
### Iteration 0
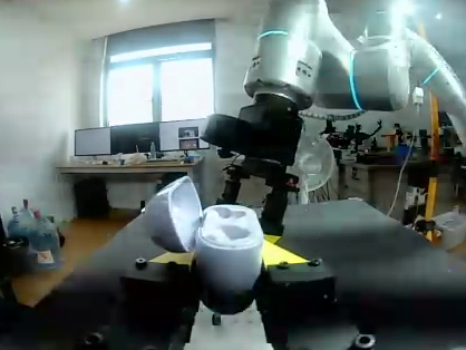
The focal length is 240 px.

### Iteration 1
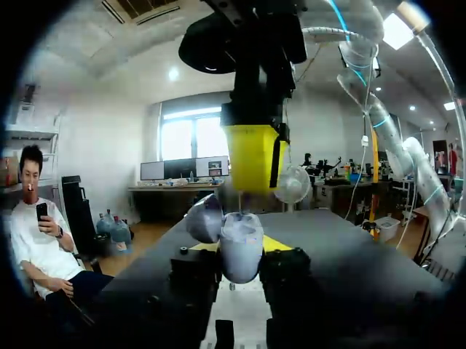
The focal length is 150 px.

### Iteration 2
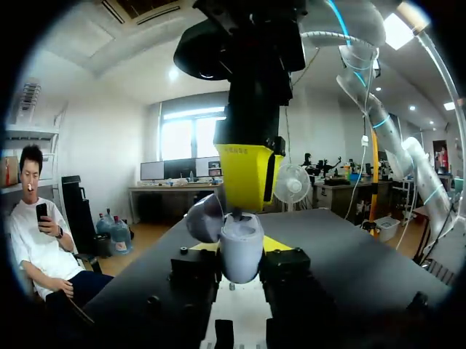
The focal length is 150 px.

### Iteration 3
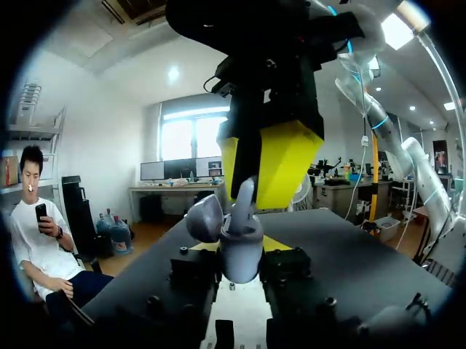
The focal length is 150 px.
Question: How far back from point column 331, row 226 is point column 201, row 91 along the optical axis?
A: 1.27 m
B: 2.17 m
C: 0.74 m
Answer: B

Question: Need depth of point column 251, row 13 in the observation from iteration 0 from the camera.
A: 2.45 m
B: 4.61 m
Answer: A

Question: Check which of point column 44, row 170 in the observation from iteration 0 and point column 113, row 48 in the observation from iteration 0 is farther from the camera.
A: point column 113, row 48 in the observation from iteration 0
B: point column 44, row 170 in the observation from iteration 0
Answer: A

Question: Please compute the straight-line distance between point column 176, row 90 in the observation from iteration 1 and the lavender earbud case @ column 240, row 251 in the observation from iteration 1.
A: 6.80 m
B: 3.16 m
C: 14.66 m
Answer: B

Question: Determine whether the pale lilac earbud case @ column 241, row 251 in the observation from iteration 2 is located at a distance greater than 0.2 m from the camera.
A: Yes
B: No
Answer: B

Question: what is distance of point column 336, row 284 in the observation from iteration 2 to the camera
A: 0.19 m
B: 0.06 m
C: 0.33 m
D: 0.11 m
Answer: A

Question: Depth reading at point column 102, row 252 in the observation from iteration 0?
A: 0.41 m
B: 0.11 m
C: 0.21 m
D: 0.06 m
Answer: A

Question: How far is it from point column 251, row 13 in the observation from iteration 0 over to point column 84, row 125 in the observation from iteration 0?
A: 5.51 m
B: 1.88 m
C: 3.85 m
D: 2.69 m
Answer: D

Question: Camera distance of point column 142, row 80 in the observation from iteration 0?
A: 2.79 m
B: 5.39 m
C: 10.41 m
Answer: A

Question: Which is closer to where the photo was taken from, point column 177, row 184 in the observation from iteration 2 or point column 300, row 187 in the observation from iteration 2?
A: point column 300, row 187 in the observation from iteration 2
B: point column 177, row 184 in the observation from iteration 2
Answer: A

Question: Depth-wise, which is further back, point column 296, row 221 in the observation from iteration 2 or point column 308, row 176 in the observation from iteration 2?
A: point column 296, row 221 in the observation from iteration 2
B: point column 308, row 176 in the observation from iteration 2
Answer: B

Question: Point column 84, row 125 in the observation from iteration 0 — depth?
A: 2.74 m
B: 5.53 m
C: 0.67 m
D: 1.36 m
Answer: A

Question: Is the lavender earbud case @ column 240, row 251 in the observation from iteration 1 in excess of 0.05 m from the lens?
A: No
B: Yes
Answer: B

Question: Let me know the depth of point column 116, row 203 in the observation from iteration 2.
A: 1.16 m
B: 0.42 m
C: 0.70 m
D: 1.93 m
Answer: D

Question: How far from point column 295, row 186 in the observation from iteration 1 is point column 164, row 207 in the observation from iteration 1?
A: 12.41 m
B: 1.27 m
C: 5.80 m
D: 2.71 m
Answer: D

